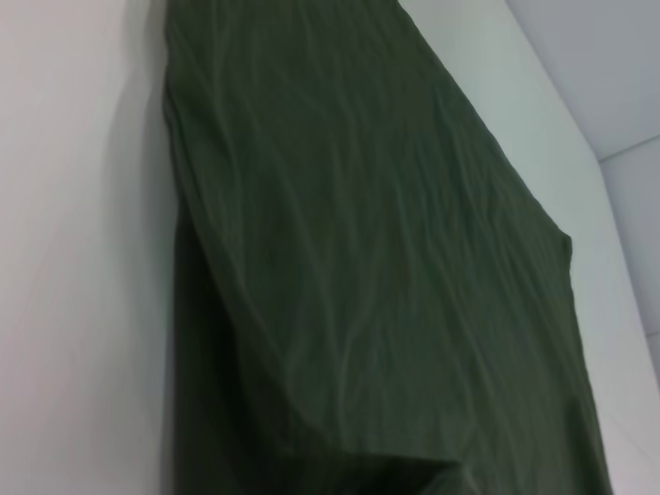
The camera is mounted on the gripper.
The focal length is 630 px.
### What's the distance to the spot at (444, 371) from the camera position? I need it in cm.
The spot at (444, 371) sits about 33.9 cm away.

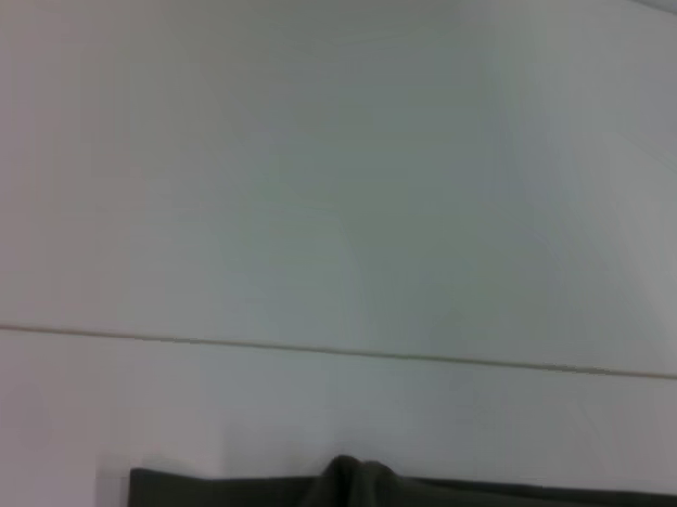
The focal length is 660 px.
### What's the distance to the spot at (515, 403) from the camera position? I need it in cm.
The spot at (515, 403) sits about 37.9 cm away.

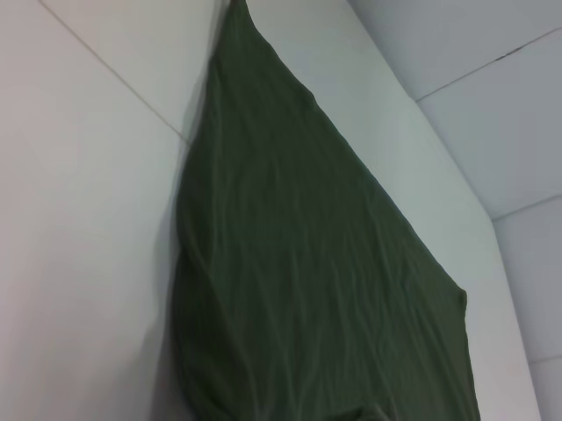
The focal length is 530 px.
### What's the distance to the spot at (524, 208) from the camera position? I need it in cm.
The spot at (524, 208) sits about 109.2 cm away.

